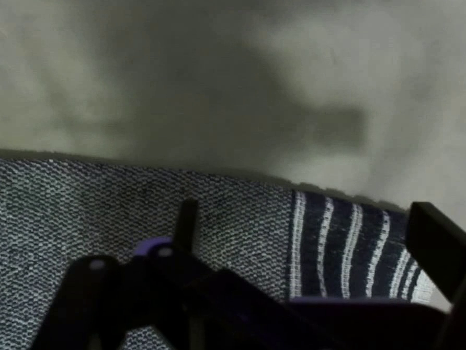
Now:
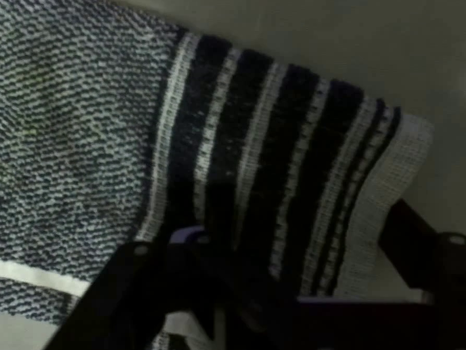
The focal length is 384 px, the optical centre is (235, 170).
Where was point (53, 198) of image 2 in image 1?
hidden
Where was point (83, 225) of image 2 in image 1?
hidden
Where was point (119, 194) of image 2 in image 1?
hidden
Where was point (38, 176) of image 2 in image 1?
hidden
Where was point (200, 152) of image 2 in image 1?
[321, 266]
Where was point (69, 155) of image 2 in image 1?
hidden
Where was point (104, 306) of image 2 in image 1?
on the gripper
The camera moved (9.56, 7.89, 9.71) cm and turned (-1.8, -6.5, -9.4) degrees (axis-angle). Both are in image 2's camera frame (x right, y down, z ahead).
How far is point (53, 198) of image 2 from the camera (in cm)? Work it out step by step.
Match in image 1: hidden, so can't triangulate
Estimated depth ~ 17.3 cm
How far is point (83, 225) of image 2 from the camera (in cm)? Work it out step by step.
Match in image 1: hidden, so can't triangulate
Estimated depth ~ 17.3 cm
